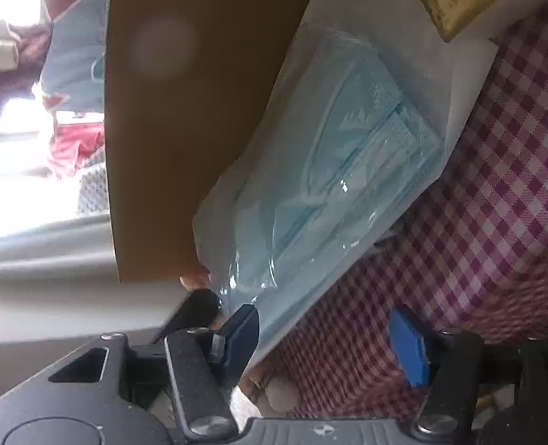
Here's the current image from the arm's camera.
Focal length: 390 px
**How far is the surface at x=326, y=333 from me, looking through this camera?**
22.8cm from the camera.

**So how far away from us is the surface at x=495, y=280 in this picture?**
The camera is 11.6cm from the surface at x=495, y=280.

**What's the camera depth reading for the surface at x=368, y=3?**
Close to 14.3cm.

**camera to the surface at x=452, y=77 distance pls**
Looks like 11.1cm.

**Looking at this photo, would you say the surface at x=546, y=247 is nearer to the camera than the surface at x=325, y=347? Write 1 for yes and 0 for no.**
1

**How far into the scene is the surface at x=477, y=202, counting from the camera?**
Approximately 12.0cm.

